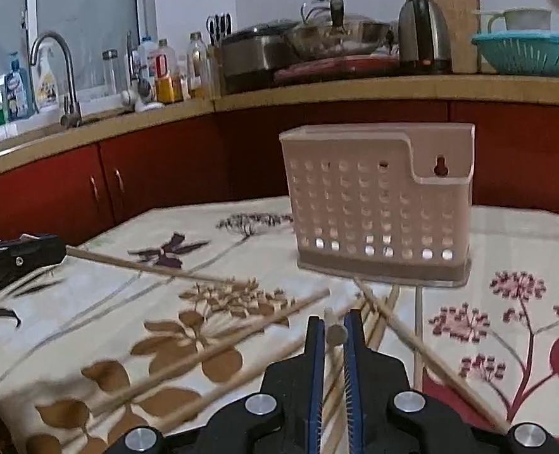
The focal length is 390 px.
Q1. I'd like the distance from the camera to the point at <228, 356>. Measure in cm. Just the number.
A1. 30.0

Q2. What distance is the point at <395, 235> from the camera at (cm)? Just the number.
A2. 34.4

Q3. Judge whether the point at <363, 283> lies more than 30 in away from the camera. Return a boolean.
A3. false

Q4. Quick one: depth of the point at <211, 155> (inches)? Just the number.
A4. 45.0

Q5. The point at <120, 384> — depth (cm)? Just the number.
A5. 27.7

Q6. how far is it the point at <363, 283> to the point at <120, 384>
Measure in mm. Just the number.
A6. 242

